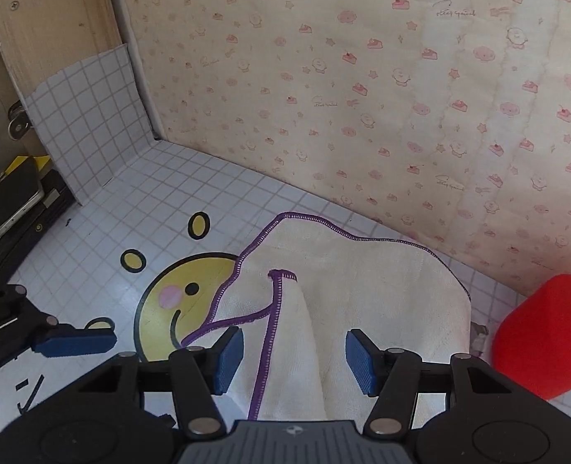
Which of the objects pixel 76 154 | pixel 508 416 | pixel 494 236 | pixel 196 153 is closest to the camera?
pixel 508 416

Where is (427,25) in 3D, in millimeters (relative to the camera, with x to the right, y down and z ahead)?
(77, -118, 131)

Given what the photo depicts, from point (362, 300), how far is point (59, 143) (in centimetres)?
34.5

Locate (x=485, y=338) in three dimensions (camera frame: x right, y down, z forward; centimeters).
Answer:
(15.7, 8.0, 19.5)

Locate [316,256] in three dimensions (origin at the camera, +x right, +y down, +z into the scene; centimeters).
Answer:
(2.5, 2.0, 25.4)

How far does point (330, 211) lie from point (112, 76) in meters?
0.291

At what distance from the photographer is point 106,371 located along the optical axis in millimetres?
70

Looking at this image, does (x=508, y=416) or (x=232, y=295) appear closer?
(x=508, y=416)

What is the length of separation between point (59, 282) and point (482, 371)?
341mm

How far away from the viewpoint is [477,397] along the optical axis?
0.056 metres

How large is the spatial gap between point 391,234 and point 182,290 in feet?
0.618

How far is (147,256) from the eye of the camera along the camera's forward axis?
264 millimetres

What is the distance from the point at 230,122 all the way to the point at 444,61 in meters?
0.211

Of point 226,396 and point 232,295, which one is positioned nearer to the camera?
point 226,396

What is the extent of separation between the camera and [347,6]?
148 millimetres

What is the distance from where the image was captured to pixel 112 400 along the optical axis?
5.6 centimetres

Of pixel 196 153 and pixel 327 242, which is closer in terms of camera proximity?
pixel 327 242

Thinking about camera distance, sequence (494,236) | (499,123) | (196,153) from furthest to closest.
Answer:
(196,153) > (494,236) > (499,123)

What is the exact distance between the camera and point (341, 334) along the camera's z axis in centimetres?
21.0

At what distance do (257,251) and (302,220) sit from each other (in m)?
0.050

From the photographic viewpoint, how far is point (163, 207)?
30.2 cm

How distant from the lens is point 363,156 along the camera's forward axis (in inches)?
9.35

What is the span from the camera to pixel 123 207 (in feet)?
1.014
